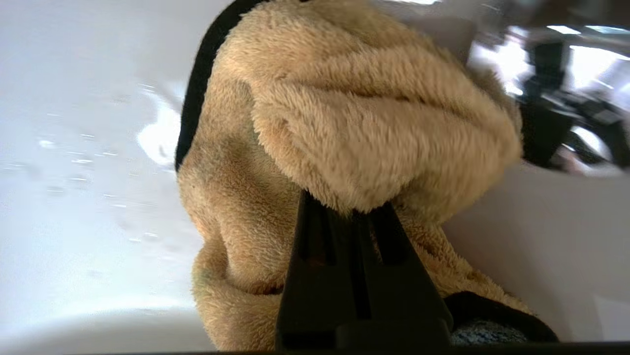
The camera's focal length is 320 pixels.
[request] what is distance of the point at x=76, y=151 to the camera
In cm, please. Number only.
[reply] 17
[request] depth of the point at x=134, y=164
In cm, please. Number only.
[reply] 18
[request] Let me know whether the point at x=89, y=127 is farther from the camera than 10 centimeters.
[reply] yes
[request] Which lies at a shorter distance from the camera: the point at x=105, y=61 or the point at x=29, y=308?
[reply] point at x=105, y=61
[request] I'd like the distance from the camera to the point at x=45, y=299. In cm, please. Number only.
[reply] 19
